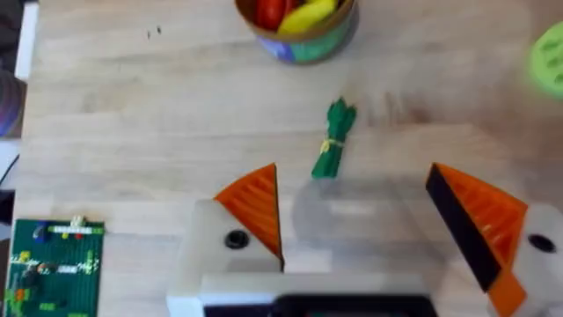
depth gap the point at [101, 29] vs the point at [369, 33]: 11 centimetres
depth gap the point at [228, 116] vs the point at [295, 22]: 8 centimetres
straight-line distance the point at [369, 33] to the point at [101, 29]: 43 centimetres
